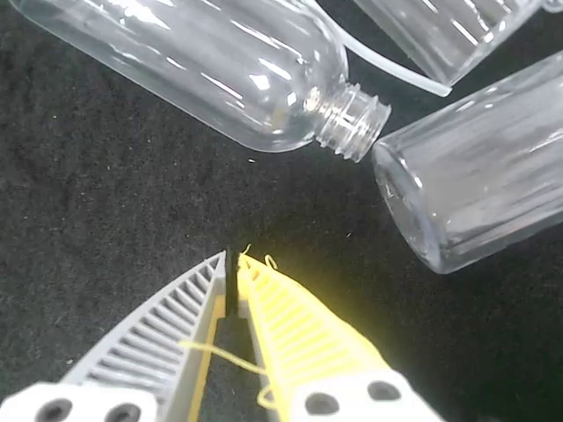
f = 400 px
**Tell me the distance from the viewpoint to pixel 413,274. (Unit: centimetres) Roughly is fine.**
Around 14 centimetres.

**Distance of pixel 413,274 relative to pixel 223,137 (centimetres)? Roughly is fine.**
Around 9 centimetres.

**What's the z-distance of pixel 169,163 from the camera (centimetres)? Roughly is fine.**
Around 15 centimetres.

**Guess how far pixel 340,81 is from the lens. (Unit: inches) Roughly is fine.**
Around 5 inches.

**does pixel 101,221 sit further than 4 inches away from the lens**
Yes.

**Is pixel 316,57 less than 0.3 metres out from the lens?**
Yes.

